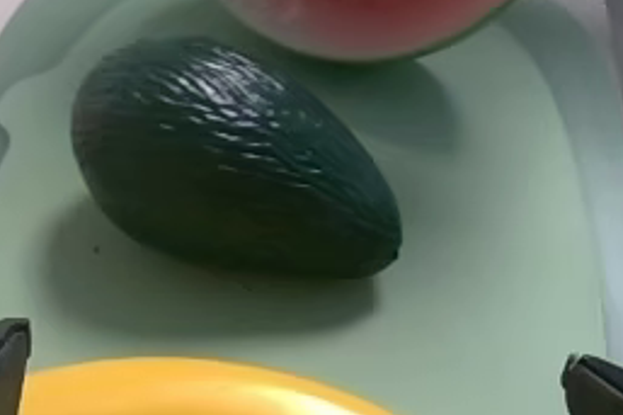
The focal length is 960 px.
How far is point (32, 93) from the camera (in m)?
0.29
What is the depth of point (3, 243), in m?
0.26
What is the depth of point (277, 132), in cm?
21.5
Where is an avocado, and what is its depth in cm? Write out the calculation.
Pixel: (214, 161)
Edges: (73, 108), (399, 217)
Apparent size = √((399 - 73)² + (217 - 108)²) = 344 px
True size ≈ 8.2 cm
Depth = focal length × true size / apparent size = 960 × 8.2 / 344 = 22.9 cm
